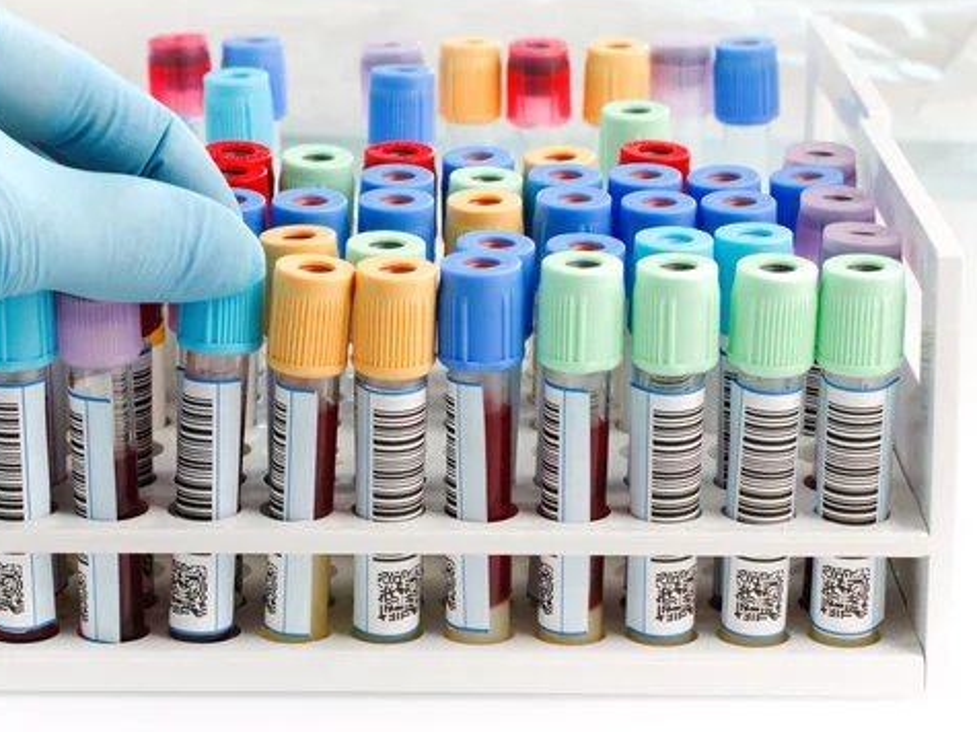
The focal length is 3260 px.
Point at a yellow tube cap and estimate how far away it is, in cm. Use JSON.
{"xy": [309, 315], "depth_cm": 63.8}
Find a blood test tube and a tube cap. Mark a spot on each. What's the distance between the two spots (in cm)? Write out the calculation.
Blood test tube: pixel (480, 426), depth ≈ 64.6 cm
Tube cap: pixel (393, 317), depth ≈ 63.5 cm
Difference in the image plane ≈ 2.8 cm
Depth difference = 64.6 − 63.5 = 1.1 cm
Straight-line distance = √(difference in the image plane² + depth difference²) = √(2.8² + 1.1²) = 3.0 cm
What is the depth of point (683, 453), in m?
0.65
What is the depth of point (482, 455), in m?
0.65
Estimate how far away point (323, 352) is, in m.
0.64
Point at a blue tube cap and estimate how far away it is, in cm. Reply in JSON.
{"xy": [480, 311], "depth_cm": 63.7}
